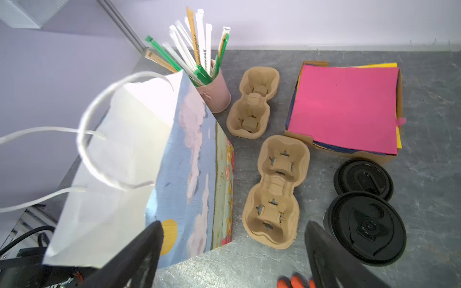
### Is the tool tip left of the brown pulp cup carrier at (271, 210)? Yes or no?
yes

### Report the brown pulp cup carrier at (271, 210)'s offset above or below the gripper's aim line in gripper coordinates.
down by 8.3 inches

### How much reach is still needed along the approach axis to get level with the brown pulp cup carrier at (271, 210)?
approximately 7.6 inches

